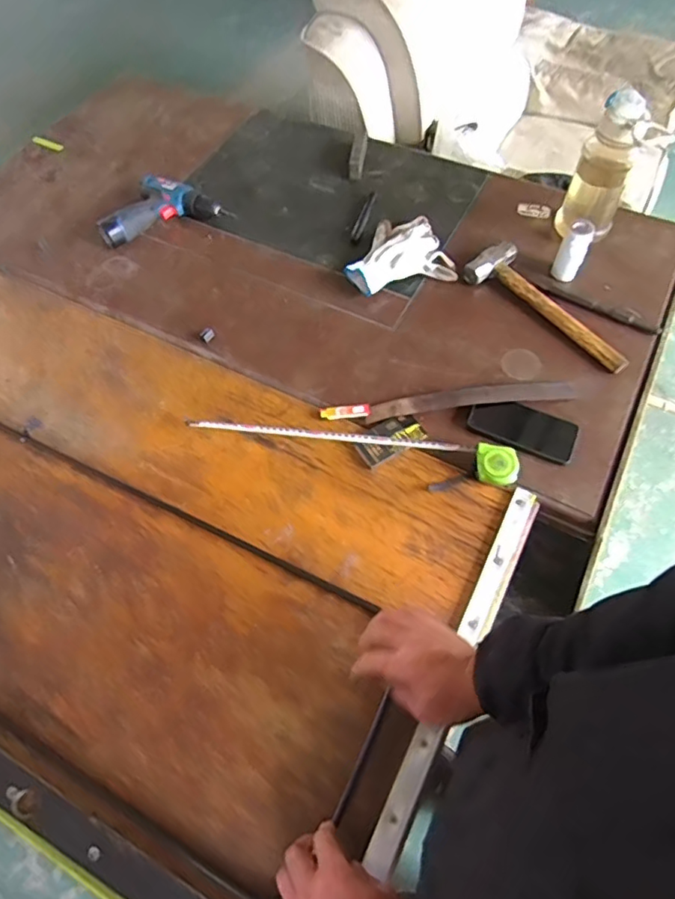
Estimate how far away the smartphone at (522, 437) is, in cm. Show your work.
Edge pixels: (469, 409), (574, 447)
True size across the view ≈ 17.0 cm
Apparent size = √((574 - 469)² + (447 - 409)²) = 112 px
Focal length ≈ 560 px
Depth = focal length · true size / apparent size = 560 · 17.0 / 112 = 85.0 cm
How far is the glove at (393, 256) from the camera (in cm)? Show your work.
Edge pixels: (346, 279), (452, 261)
True size across the view ≈ 19.7 cm
Apparent size = √((452 - 346)² + (279 - 261)²) = 108 px
Depth = focal length · true size / apparent size = 560 · 19.7 / 108 = 102.1 cm
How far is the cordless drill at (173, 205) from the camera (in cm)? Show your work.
Edge pixels: (106, 245), (231, 212)
True size across the view ≈ 25.1 cm
Apparent size = √((231 - 106)² + (245 - 212)²) = 129 px
Depth = focal length · true size / apparent size = 560 · 25.1 / 129 = 109.0 cm
